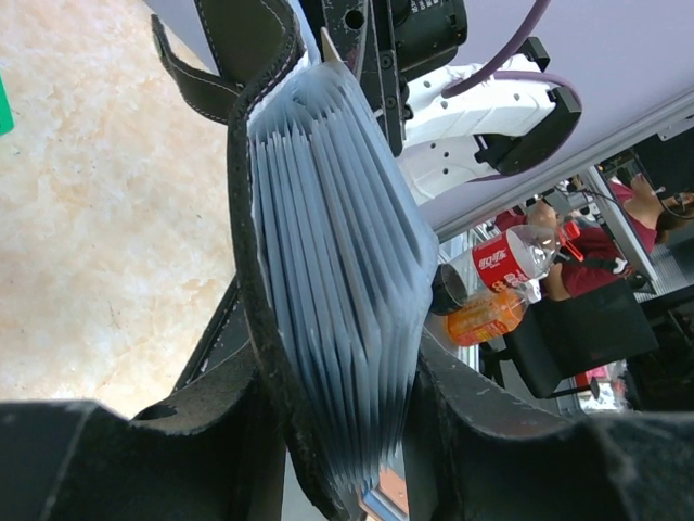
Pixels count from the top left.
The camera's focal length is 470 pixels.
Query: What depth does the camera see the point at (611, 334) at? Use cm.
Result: 262.7 cm
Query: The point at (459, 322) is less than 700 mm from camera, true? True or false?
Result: False
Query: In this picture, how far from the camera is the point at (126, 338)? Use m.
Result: 0.488 m
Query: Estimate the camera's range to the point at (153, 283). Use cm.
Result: 53.9 cm
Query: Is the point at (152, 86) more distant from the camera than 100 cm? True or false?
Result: False
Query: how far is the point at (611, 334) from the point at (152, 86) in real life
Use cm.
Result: 272.1 cm
